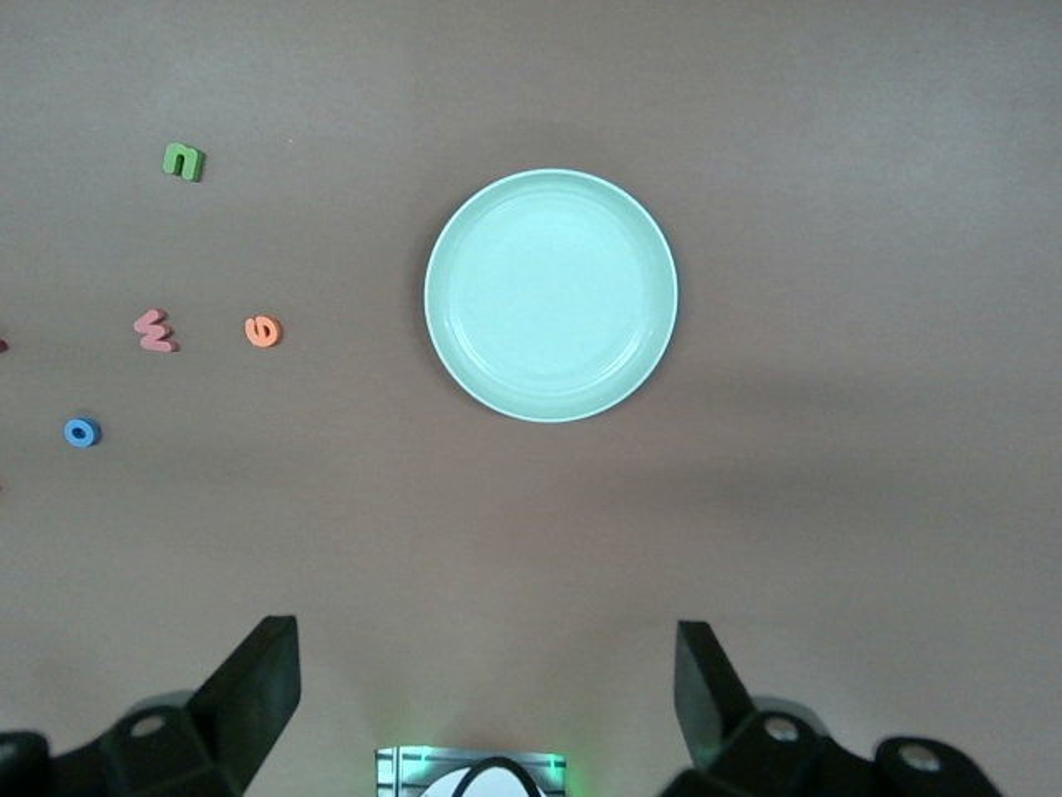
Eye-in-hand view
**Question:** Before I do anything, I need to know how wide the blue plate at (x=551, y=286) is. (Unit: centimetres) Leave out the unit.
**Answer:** 19.7

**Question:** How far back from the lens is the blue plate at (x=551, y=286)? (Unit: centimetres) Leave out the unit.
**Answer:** 52.2

